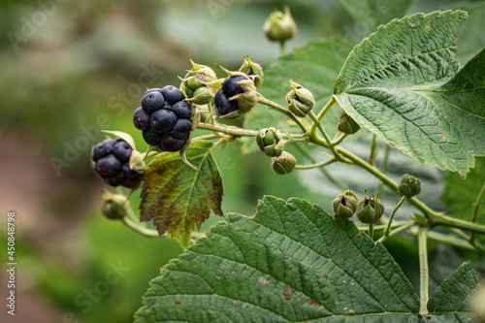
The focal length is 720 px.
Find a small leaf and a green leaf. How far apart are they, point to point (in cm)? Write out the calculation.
Small leaf: at (181, 192), depth ≈ 19.6 cm
Green leaf: at (282, 273), depth ≈ 17.6 cm
Offset in the image plane ≈ 3.2 cm
Depth offset = 19.6 - 17.6 = 2.0 cm
Straight-line distance = √(offset in the image plane² + depth offset²) = √(3.2² + 2.0²) = 3.8 cm
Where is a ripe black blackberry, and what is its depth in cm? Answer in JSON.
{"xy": [164, 118], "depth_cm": 16.9}
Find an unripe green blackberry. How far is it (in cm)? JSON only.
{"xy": [344, 204], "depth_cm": 18.0}
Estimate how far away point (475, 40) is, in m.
0.224
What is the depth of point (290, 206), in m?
0.179
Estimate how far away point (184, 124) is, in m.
0.172
